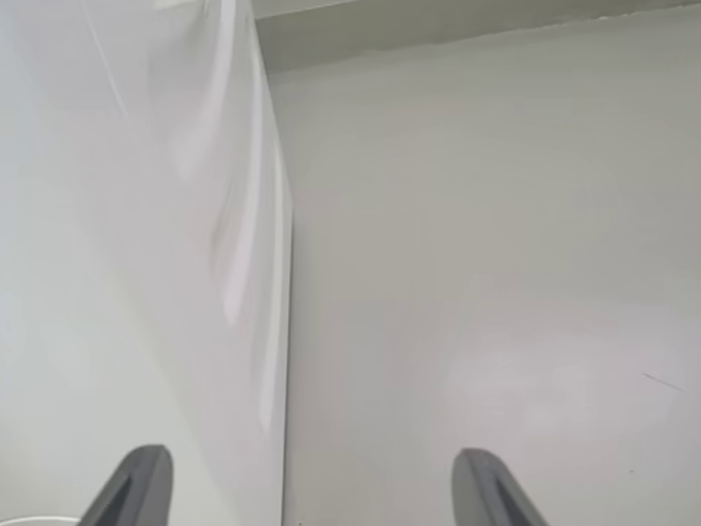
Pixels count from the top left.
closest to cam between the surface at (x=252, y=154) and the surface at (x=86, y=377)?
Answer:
The surface at (x=86, y=377).
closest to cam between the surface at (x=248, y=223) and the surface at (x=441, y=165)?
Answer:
The surface at (x=248, y=223).
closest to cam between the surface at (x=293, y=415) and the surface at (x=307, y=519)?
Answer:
The surface at (x=307, y=519).
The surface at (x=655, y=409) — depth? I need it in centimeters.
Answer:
Approx. 52.1 cm.
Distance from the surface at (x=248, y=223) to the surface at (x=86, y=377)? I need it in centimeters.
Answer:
Approx. 24.2 cm.
